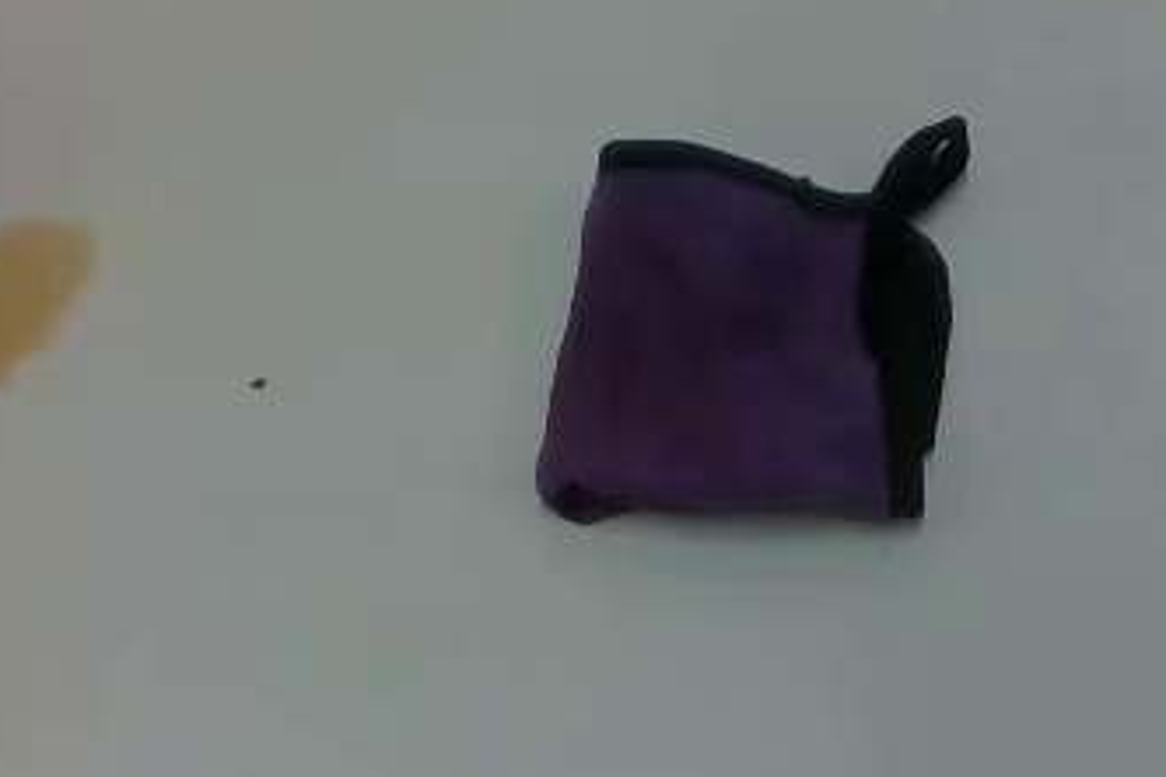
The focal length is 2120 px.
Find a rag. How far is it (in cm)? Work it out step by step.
Position in the image: (733, 348)
Edges: (568, 320), (950, 320)
Size in pixels = 950 - 568 = 382 px
Physical size ~ 10.5 cm
Distance from the camera = focal length * physical size / size in pixels = 2120 * 10.5 / 382 = 58.3 cm
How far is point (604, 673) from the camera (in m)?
0.540
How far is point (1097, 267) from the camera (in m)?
0.608
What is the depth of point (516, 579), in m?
0.556
